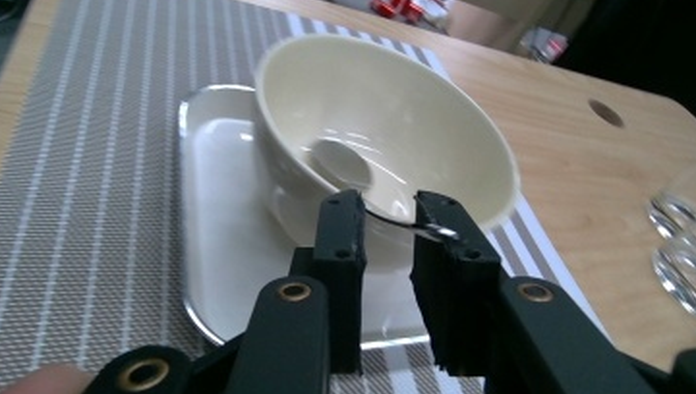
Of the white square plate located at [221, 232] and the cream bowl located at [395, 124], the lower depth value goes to the white square plate.
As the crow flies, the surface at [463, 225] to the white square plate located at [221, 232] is 13 cm.
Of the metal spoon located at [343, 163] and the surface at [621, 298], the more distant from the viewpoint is the surface at [621, 298].
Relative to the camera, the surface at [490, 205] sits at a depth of 18 cm.
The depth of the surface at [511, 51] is 195 cm.
